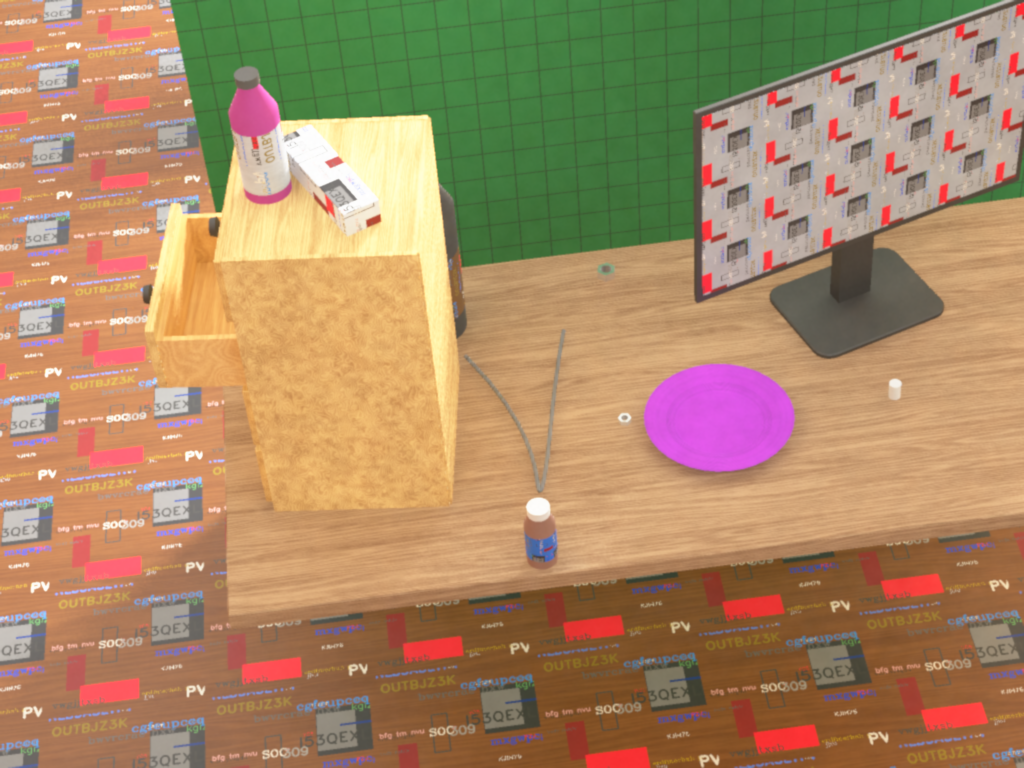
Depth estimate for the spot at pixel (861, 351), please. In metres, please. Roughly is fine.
3.1 m
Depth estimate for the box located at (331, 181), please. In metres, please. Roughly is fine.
2.6 m
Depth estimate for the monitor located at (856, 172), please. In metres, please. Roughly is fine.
2.9 m
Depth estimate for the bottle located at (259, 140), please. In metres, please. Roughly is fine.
2.6 m
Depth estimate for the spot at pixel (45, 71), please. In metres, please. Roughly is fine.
4.9 m
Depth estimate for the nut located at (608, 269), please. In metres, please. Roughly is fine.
3.2 m
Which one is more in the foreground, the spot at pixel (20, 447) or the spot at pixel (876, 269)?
The spot at pixel (876, 269)
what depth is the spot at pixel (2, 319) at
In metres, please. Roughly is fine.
4.3 m
